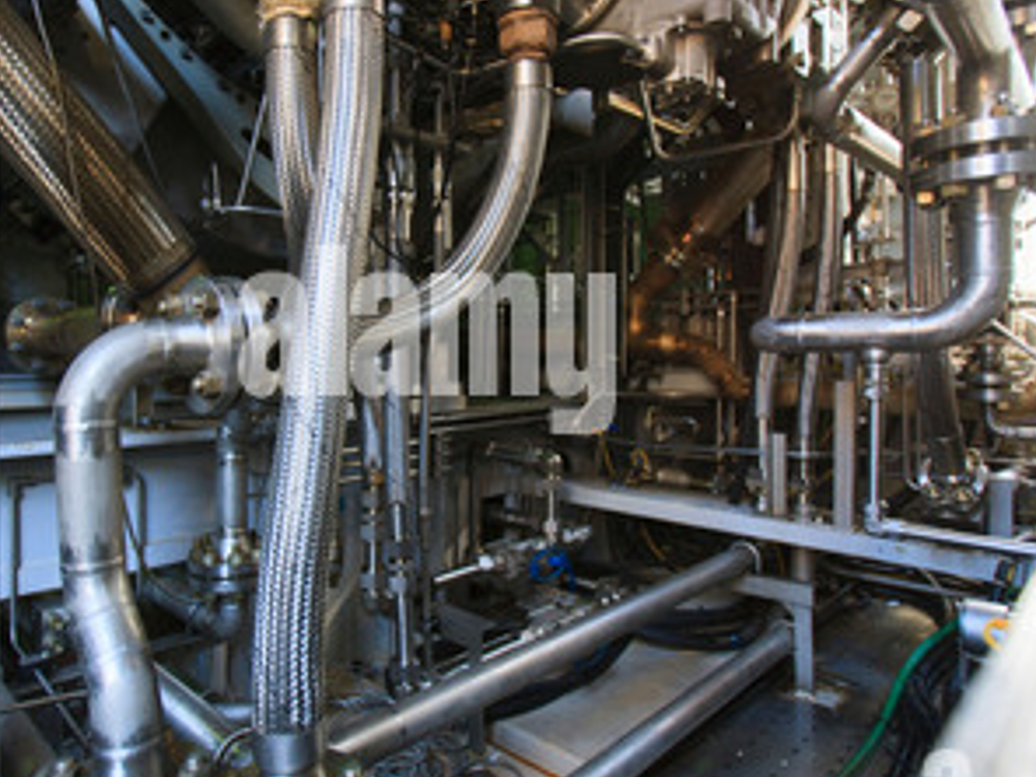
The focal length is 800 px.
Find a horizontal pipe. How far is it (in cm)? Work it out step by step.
Pixel: (530, 663)
Opposite edges: (334, 750), (757, 554)
Apparent size = sqrt((757 - 334)^2 + (750 - 554)^2) = 466 px
Real size ≈ 71.8 cm
Distance = focal length * real size / apparent size = 800 * 71.8 / 466 = 123.3 cm
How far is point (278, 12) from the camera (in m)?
1.016
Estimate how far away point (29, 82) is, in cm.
116.9
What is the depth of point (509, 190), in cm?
118.2
